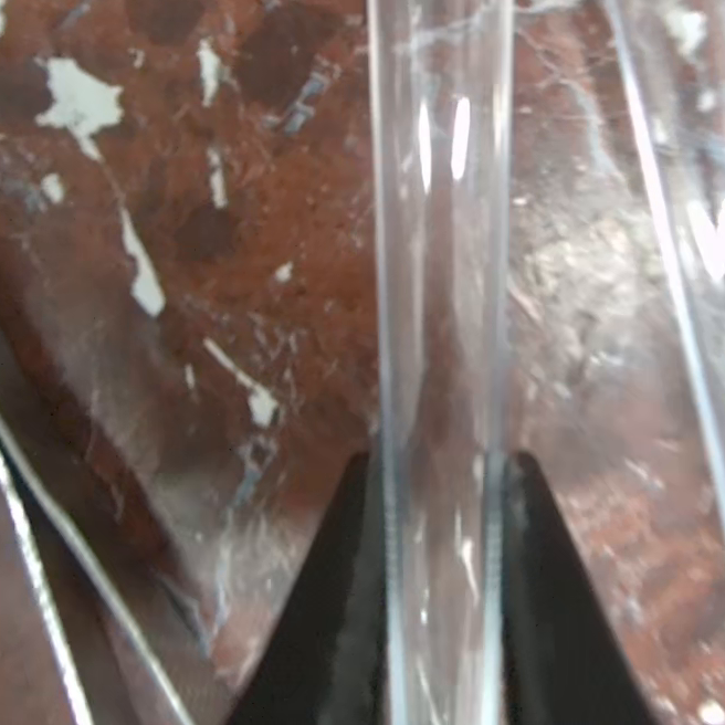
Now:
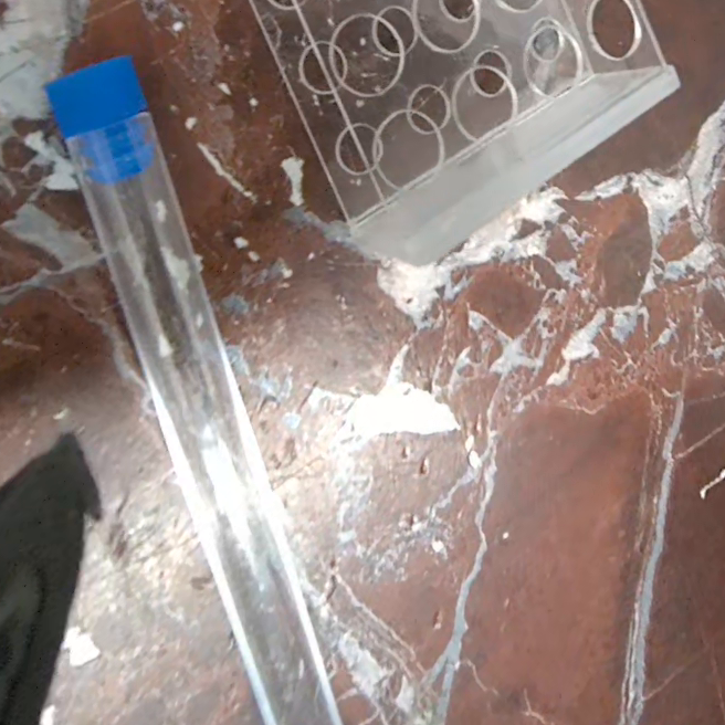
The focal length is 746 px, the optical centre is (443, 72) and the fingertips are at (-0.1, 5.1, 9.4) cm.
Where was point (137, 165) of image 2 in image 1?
out of view
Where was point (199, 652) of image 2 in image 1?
[661, 519]
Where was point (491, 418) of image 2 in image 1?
out of view
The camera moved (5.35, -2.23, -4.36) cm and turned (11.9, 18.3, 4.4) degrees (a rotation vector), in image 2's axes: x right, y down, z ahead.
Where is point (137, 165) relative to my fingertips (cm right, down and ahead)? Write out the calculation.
Same point in image 1: out of view, so can't triangulate
Estimated depth: about 14.1 cm
Right of the camera: about -5.8 cm
Down from the camera: about 1.6 cm
From the fingertips = (right, down, depth) - fingertips = (-5.8, 1.6, 14.1) - (-0.1, 5.1, 9.4) = (-5.7, -3.5, 4.7) cm
Between the fingers? no
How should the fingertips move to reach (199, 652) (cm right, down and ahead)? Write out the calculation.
Same point in image 1: (661, 519)
Lens distortion: small
Corrected for the turn = (661, 519) rotated by (-11.9, -18.3, -4.4) degrees = (474, 719)
Shift in x = 474 - 199 = 275 px
Pixels from centre = 474 - 443 = 31 px
Depth = (focal length * move right - pixels from centre * move ahead) / shift = (746 * 5.35 - 31 * (-4.36)) / 275 = (3991.1 - (-135.16)) / 275 = 4126.26 / 275 = 15.0 cm
Right of the camera: about -4.9 cm
Down from the camera: about 10.9 cm
From the fingertips = (right, down, depth) - fingertips = (-4.9, 10.9, 15.0) - (-0.1, 5.1, 9.4) = (-4.8, 5.8, 5.6) cm
Between the fingers? no
